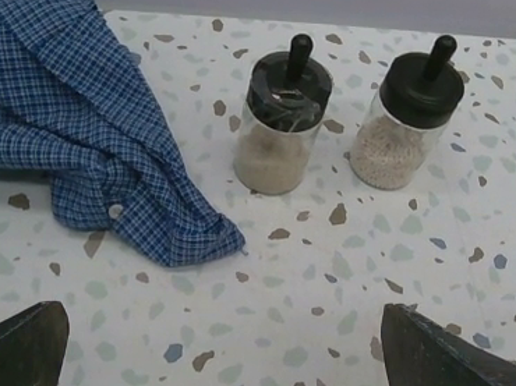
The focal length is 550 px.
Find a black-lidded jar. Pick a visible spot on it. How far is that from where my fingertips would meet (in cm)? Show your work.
Where the fingertips would meet: at (222, 318), depth: about 14.8 cm
Black-lidded jar: at (419, 95), depth: about 41.4 cm
Forward = object depth - fingertip depth = 41.4 - 14.8 = 26.6 cm
Right of the fingertips: about 13.5 cm
Down from the fingertips: about -12.6 cm
Total distance = sqrt(forward^2 + right^2 + down^2) = sqrt(26.6^2 + 13.5^2 + (-12.6)^2) = 32.4 cm
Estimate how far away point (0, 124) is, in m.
0.422
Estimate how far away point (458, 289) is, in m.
0.459
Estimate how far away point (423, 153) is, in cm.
46.3
